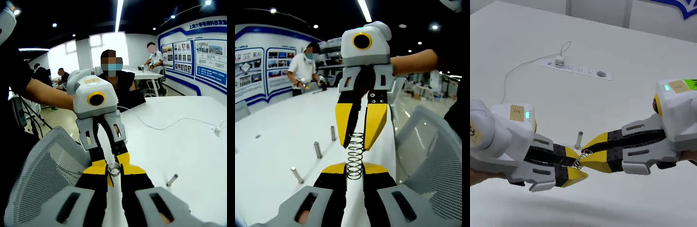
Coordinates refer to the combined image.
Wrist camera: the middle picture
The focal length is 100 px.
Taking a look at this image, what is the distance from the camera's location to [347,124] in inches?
3.90

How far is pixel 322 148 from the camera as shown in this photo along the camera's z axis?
1.049 ft

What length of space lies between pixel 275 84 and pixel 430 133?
2.617m

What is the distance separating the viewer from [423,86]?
428.9 cm

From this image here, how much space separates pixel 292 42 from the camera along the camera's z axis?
1.871 metres

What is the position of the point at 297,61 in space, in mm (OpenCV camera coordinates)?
(-691, -701, 1085)

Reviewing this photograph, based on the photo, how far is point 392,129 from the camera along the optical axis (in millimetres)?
422

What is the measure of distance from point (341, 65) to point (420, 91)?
4.470m

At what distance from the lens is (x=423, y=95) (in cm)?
416.2

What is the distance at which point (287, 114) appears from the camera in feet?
2.021

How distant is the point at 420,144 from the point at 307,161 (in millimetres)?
345

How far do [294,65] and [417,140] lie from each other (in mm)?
1421

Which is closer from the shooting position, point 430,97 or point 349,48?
point 349,48

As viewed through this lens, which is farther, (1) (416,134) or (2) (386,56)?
(1) (416,134)

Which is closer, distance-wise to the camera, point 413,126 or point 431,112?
point 431,112

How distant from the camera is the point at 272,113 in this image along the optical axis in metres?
0.632

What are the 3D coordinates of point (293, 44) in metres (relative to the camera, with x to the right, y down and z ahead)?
(-1.500, -1.875, 1.948)
